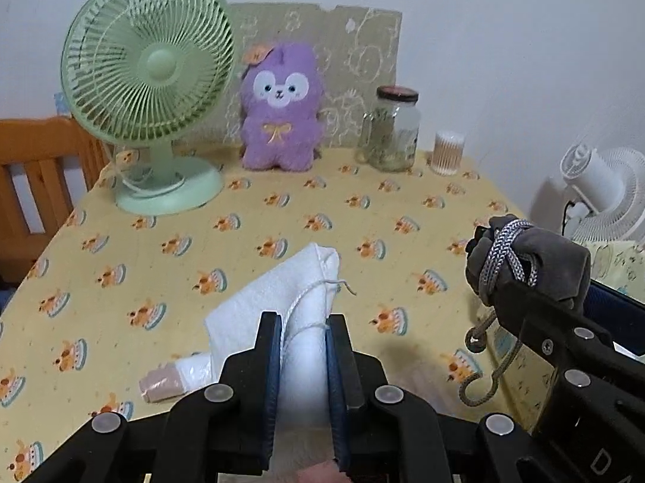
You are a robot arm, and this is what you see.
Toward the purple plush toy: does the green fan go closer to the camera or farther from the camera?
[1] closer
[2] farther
2
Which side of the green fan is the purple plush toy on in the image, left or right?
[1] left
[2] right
2
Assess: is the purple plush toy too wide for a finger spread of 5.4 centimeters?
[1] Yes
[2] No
1
